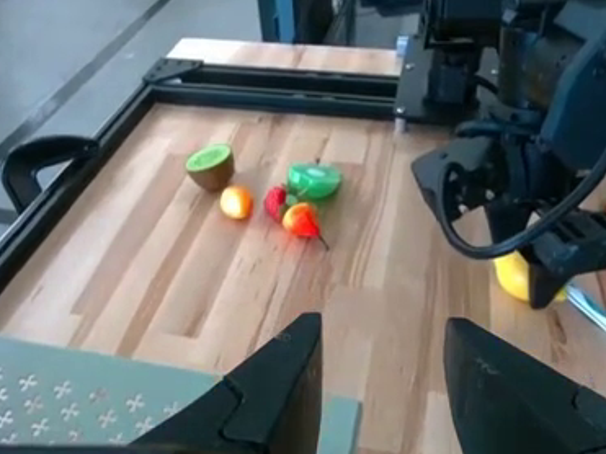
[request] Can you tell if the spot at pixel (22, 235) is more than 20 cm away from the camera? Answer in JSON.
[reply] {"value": true}
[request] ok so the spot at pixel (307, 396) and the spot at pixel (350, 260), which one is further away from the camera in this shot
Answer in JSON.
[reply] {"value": "spot at pixel (350, 260)"}
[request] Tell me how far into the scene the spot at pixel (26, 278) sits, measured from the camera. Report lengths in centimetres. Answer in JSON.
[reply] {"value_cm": 47.4}
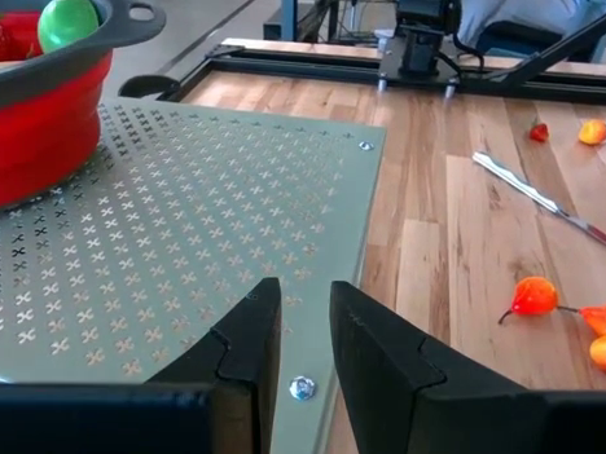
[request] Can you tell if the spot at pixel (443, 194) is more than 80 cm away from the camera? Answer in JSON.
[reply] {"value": false}
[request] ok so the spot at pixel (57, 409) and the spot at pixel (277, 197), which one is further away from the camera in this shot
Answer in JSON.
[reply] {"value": "spot at pixel (277, 197)"}
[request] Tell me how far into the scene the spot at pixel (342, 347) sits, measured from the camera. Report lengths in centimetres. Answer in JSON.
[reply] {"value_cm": 9.3}
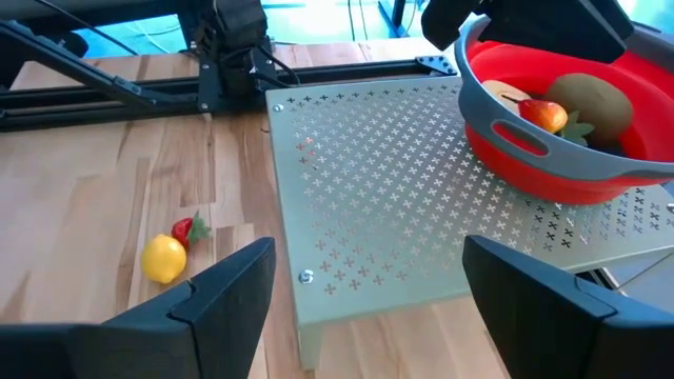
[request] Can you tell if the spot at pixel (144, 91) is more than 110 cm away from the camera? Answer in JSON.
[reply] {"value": false}
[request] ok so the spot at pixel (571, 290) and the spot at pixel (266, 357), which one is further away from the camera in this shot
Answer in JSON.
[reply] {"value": "spot at pixel (266, 357)"}
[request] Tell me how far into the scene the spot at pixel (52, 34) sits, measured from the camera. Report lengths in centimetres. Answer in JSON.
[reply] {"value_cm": 61.4}
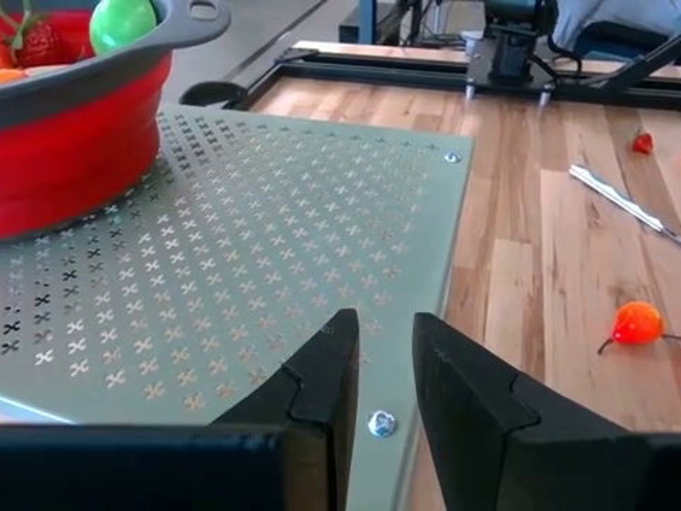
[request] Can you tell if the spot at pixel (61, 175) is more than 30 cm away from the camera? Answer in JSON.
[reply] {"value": false}
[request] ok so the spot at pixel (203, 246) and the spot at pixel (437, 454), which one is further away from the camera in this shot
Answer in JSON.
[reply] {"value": "spot at pixel (203, 246)"}
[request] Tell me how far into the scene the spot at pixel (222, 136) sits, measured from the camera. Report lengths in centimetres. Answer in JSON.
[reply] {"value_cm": 29.5}
